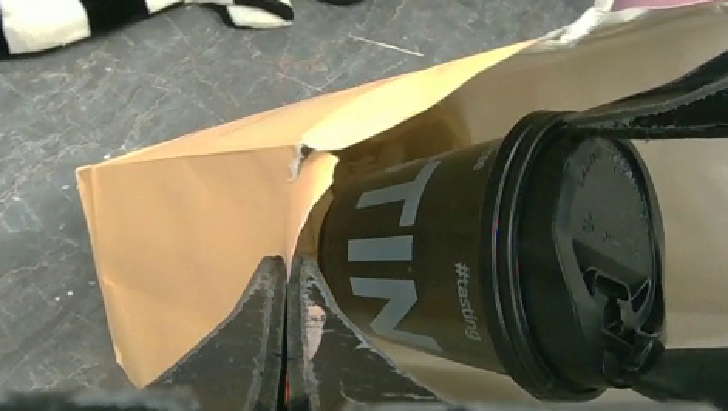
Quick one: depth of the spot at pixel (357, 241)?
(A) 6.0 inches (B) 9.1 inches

B

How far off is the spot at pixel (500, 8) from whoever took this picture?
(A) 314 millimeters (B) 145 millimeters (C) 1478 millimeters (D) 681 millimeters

D

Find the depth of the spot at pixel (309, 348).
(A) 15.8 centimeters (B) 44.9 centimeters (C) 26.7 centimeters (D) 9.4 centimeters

D

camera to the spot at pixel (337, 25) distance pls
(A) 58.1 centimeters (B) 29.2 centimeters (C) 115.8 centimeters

A

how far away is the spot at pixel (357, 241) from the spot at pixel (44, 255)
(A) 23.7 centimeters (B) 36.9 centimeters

A

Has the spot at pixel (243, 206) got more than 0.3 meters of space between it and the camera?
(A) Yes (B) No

B

